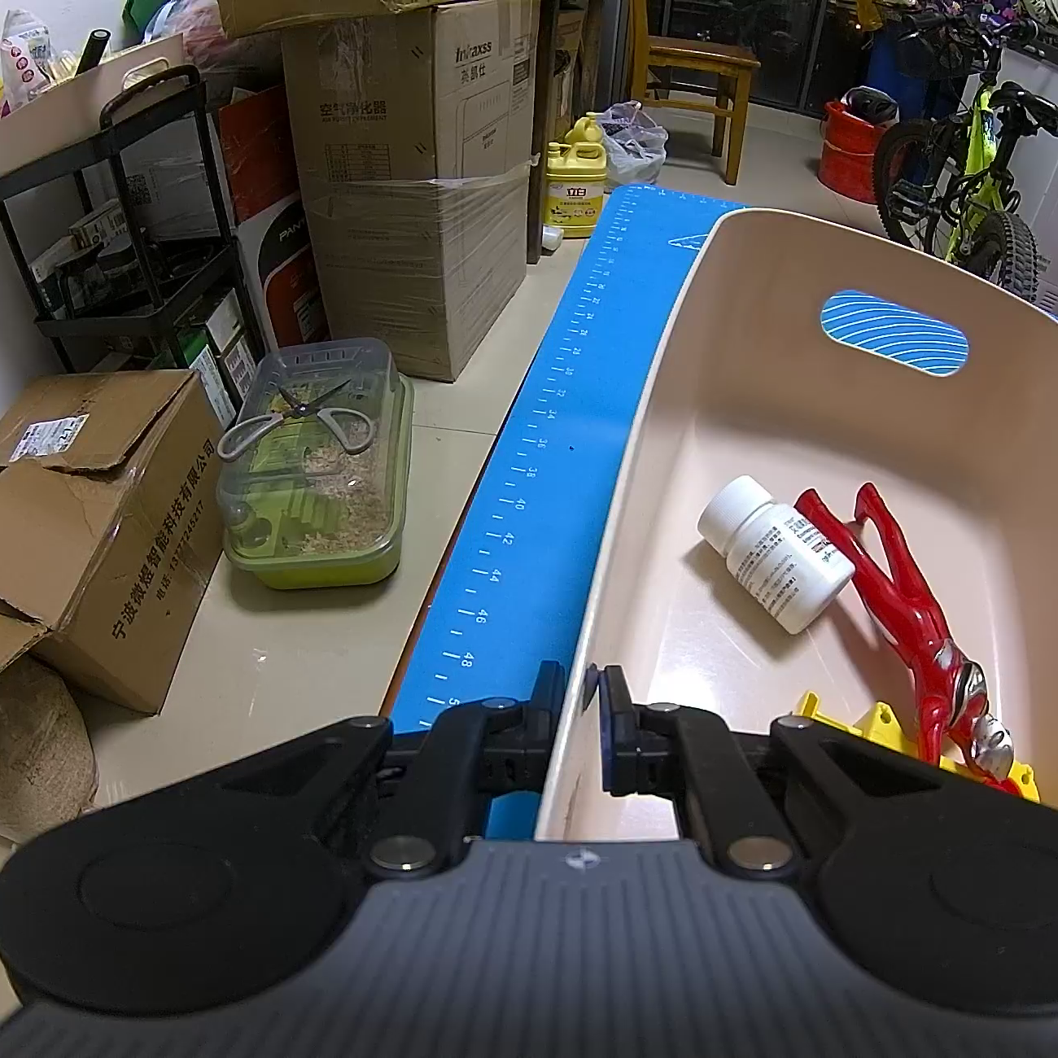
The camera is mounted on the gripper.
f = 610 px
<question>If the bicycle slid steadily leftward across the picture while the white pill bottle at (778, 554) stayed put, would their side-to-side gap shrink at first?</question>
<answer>yes</answer>
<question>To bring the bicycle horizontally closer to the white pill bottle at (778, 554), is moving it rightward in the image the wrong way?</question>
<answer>yes</answer>
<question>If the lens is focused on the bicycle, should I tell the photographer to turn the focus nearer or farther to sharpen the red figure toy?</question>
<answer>nearer</answer>
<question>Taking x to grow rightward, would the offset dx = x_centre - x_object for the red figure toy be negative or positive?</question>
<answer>negative</answer>
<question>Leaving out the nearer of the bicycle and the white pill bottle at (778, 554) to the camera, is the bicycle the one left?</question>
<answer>yes</answer>
